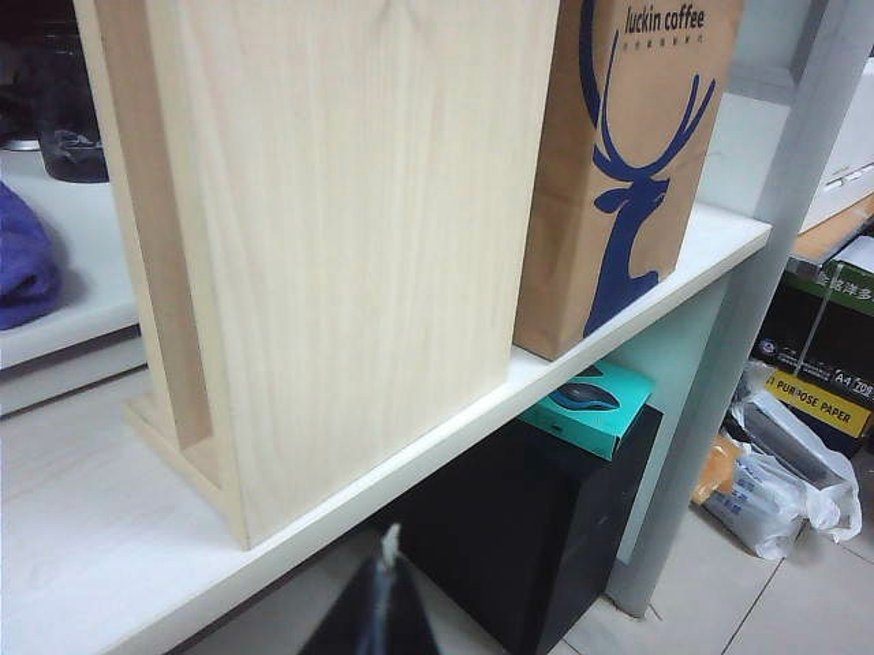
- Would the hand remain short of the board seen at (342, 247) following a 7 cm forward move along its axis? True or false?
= true
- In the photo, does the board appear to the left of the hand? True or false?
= true
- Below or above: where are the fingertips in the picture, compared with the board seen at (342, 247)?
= below
